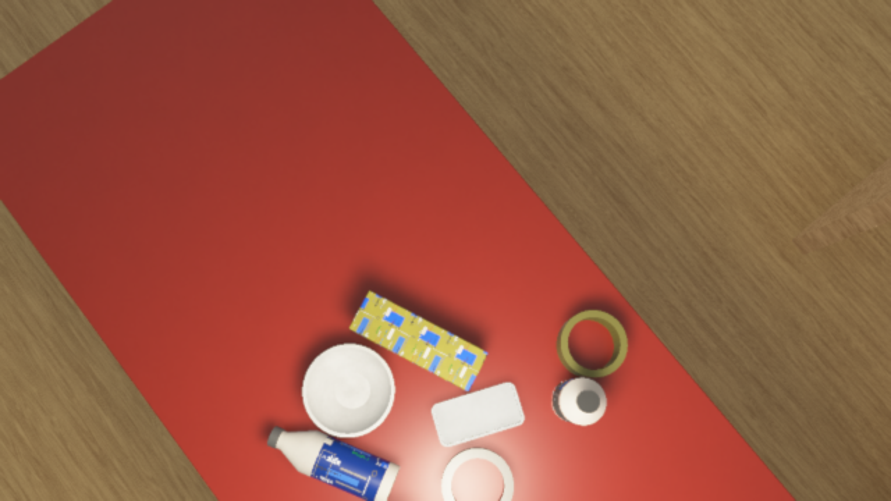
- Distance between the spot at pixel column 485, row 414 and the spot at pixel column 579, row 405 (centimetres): 18.1 centimeters
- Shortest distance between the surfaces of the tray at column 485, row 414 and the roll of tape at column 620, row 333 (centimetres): 7.9 centimeters
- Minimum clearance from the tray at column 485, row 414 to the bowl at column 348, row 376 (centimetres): 6.5 centimeters
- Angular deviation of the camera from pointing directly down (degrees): 10°
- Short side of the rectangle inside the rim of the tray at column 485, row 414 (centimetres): 5.6 centimeters
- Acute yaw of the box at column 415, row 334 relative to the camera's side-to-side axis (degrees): 28°
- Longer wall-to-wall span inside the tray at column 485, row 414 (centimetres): 12.0 centimeters
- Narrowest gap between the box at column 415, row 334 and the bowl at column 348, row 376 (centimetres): 1.2 centimeters
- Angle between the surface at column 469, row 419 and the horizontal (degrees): 0°
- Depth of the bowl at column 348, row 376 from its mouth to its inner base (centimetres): 4.8 centimeters
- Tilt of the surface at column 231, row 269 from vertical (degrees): 90°
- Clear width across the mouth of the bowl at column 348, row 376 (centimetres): 12.0 centimeters
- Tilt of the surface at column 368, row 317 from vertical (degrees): 90°
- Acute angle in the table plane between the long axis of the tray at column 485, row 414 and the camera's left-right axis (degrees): 17°
